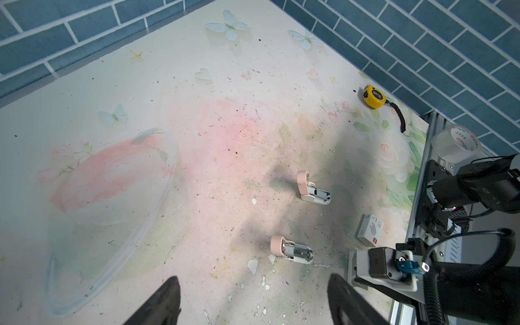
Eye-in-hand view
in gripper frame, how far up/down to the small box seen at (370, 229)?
down: 15.7cm

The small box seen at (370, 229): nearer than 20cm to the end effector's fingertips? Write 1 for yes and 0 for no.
0

